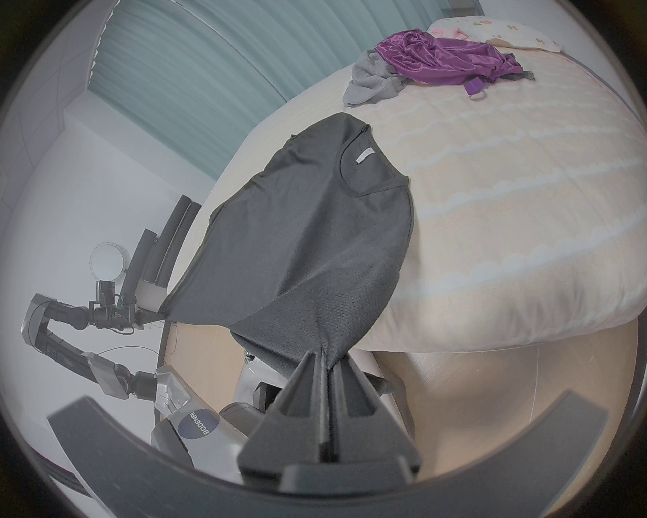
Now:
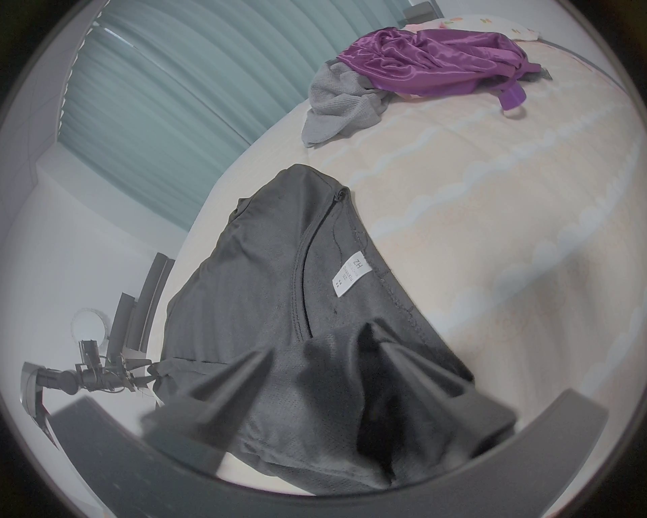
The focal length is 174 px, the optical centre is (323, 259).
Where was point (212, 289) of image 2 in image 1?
[269, 186]
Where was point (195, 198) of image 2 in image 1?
[225, 146]
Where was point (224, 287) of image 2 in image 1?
[281, 182]
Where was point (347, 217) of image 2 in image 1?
[366, 140]
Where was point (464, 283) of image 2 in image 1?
[412, 158]
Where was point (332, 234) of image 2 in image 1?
[357, 146]
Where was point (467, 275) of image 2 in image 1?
[414, 155]
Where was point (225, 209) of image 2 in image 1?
[271, 146]
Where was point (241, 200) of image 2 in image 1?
[293, 136]
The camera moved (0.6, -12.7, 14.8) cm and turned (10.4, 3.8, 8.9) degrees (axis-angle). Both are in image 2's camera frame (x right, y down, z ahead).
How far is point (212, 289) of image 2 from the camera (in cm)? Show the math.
Match in image 1: (269, 186)
Lens distortion: too large to triangulate
Depth by eye: about 25.4 cm
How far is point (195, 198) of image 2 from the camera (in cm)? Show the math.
Match in image 1: (225, 146)
Lens distortion: too large to triangulate
Depth by eye: about 170.8 cm
